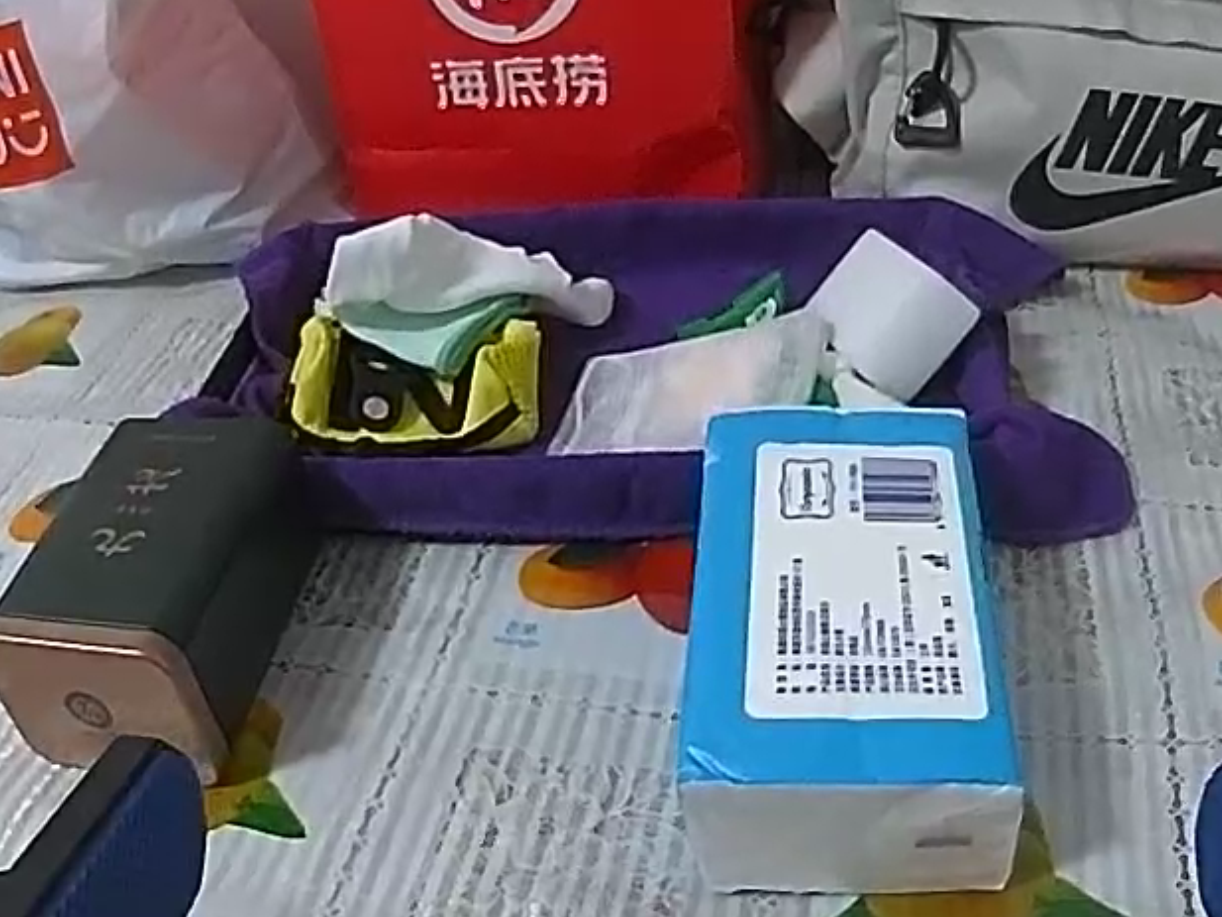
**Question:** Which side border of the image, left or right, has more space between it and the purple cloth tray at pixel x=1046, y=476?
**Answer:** left

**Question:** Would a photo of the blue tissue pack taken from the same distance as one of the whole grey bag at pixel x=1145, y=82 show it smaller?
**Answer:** yes

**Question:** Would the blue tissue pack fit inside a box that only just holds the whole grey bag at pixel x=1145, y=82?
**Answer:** yes

